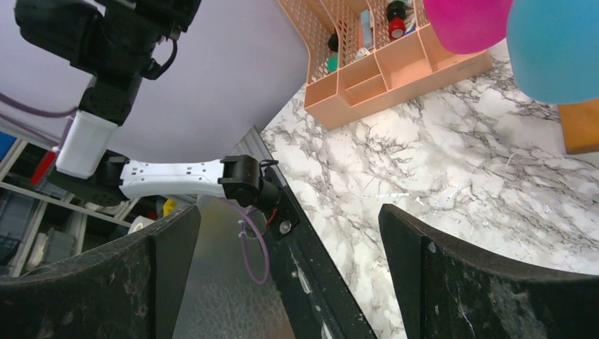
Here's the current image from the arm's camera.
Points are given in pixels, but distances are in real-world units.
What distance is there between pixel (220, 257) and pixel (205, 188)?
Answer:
Approximately 23.7 centimeters.
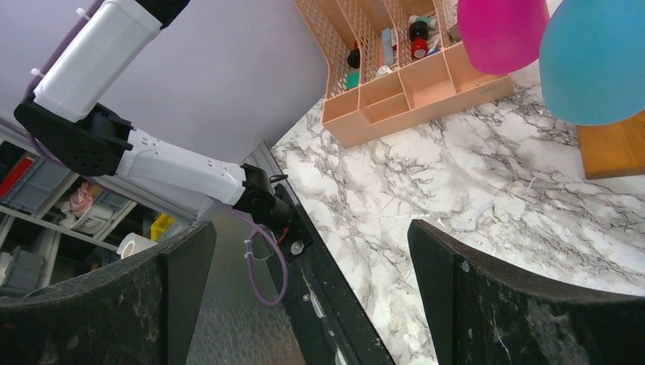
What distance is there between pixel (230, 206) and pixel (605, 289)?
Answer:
Approximately 53.2 centimeters.
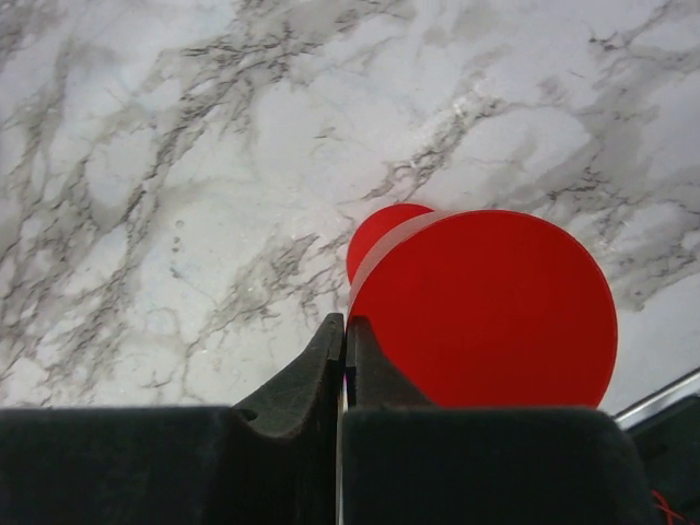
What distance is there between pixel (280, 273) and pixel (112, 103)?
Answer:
Approximately 17.1 centimeters.
